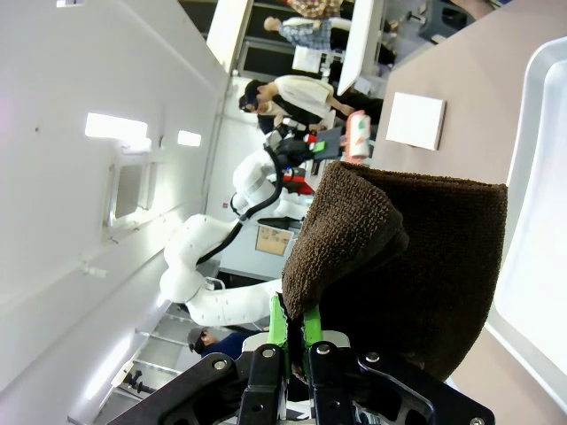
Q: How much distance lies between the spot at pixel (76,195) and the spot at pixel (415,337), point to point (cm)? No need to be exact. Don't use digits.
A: two hundred fifty-eight centimetres
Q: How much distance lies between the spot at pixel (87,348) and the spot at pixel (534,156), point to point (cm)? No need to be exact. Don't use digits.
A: three hundred twenty-six centimetres
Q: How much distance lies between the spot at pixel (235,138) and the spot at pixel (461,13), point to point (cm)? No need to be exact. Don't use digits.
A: four hundred sixty-seven centimetres
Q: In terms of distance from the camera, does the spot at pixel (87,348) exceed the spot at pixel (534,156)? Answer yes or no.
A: yes
